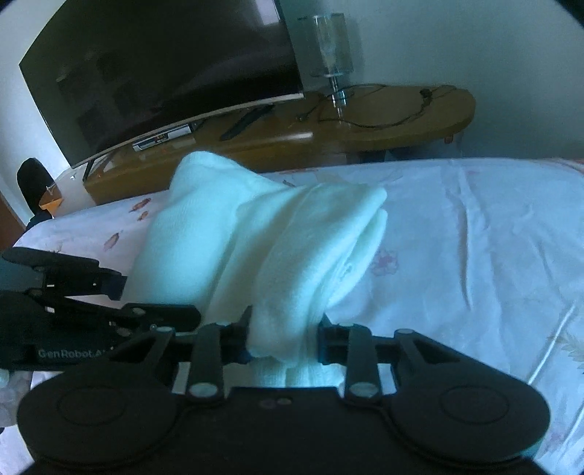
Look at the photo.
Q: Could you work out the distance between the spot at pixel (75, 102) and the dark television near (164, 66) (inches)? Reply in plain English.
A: Approximately 19.1 inches.
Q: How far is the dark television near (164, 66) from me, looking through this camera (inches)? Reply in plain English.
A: Approximately 24.0 inches.
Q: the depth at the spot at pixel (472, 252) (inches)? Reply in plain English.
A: That's 7.2 inches.
